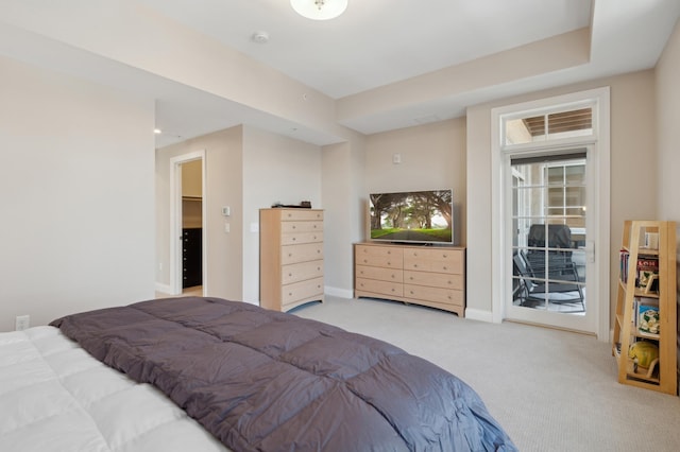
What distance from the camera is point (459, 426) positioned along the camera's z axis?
1063 millimetres

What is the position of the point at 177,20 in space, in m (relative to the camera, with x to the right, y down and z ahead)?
(-1.32, -1.67, 2.68)

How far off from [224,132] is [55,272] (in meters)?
2.43

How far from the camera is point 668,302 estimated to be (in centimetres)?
224

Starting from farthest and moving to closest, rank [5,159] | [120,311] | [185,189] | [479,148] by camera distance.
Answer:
[185,189], [479,148], [5,159], [120,311]

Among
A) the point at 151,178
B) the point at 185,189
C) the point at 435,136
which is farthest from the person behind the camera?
the point at 185,189

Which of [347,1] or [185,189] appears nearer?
[347,1]

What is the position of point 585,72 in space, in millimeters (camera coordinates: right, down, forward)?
(2241, -1399, 3006)

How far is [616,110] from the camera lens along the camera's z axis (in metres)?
3.05

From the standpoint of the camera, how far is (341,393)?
1036mm

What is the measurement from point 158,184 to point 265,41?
127 inches

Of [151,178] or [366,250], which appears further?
[366,250]

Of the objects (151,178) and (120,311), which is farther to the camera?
(151,178)

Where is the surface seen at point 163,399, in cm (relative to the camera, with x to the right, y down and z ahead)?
(-57, 56, 106)

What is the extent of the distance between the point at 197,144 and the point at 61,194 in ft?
7.49

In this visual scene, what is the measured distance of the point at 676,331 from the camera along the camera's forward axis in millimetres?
2258

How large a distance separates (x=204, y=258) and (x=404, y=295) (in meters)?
2.75

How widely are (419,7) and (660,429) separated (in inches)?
125

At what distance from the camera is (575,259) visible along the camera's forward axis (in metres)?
3.40

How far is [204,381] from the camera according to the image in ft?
3.54

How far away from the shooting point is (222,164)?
4.29 meters

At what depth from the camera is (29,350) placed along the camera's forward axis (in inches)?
54.9

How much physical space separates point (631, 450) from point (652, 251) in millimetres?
1381
